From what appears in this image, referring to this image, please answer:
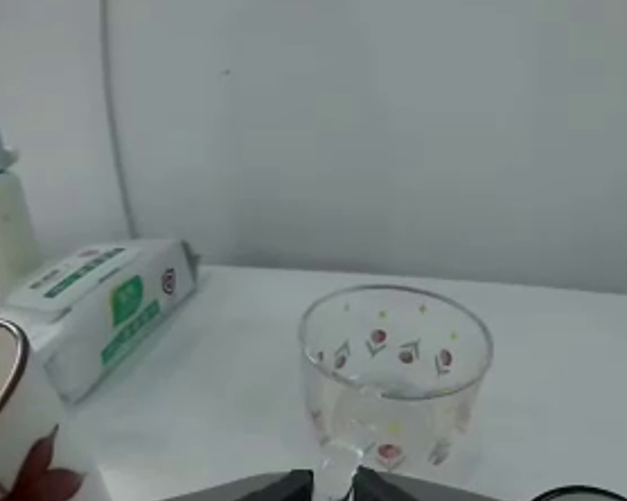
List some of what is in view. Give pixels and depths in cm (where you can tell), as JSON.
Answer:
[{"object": "dotted clear glass cup", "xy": [398, 375]}, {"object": "green-and-white tissue pack", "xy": [107, 301], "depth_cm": 19.3}]

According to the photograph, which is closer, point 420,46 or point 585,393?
point 585,393

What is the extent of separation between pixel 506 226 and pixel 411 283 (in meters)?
0.197

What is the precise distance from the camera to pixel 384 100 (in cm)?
38.5

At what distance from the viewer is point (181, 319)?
0.261m

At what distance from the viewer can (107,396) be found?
0.180 meters

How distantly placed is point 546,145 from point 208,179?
1.421 ft

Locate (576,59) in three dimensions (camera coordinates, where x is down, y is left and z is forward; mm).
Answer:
(-249, -317, 336)

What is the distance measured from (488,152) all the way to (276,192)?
0.268 meters

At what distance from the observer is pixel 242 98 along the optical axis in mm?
402

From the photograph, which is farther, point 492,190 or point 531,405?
point 492,190

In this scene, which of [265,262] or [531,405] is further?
[265,262]

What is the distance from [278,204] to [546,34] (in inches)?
15.59

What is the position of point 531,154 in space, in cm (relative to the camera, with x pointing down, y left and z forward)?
(-12.8, -26.9, 38.1)

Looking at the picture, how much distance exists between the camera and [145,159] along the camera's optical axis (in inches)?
17.31

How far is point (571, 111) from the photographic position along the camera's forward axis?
0.357 meters

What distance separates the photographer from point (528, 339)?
0.720 feet

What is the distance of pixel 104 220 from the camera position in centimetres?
47.5
